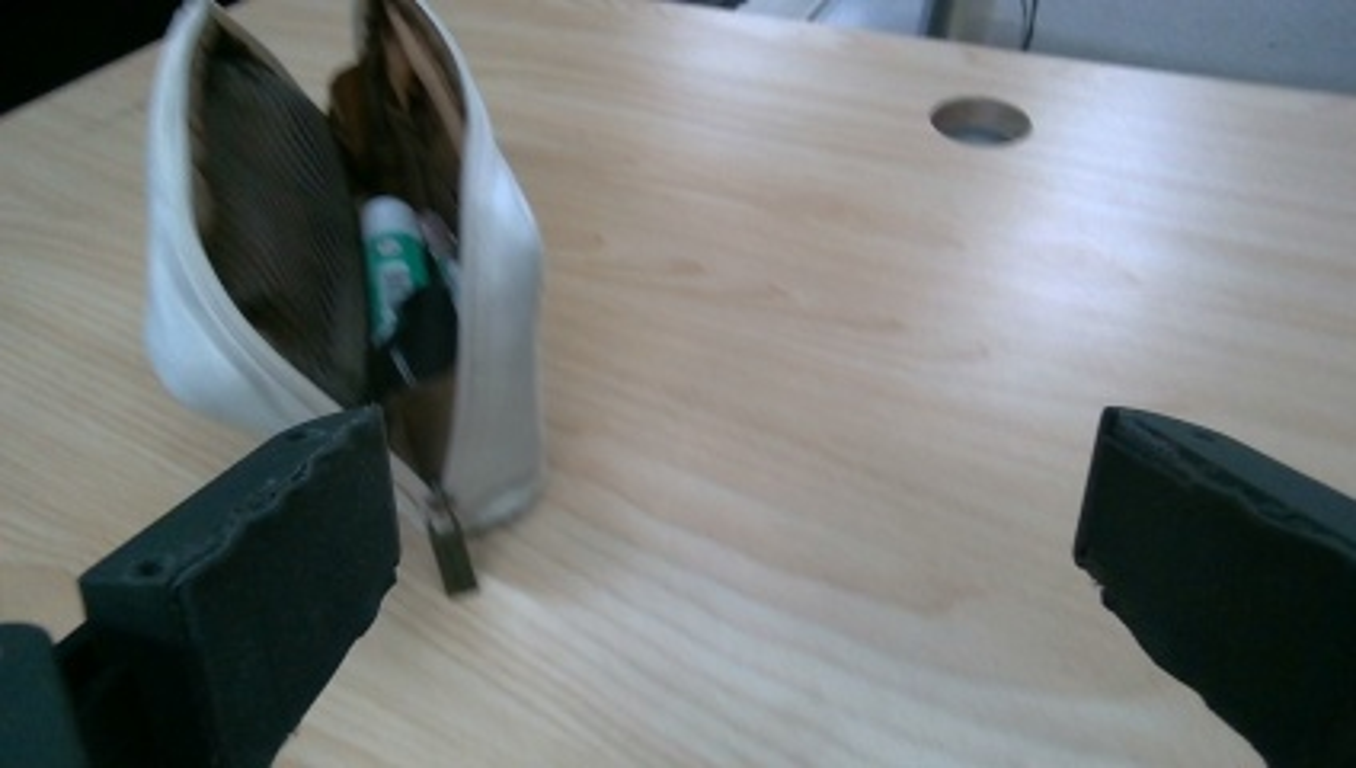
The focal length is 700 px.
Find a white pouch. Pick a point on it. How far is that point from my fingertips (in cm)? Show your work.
Where the fingertips would meet: at (731, 424), depth ≈ 11.2 cm
White pouch: at (267, 168), depth ≈ 24.6 cm
Ahead = object depth - fingertip depth = 24.6 - 11.2 = 13.4 cm
Right of the fingertips ≈ -15.4 cm
Down from the fingertips ≈ -8.3 cm
Straight-line distance = sqrt(ahead^2 + right^2 + down^2) = sqrt(13.4^2 + (-15.4)^2 + (-8.3)^2) = 22.0 cm
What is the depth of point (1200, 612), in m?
0.069
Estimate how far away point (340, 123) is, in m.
0.312
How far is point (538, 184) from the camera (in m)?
0.349
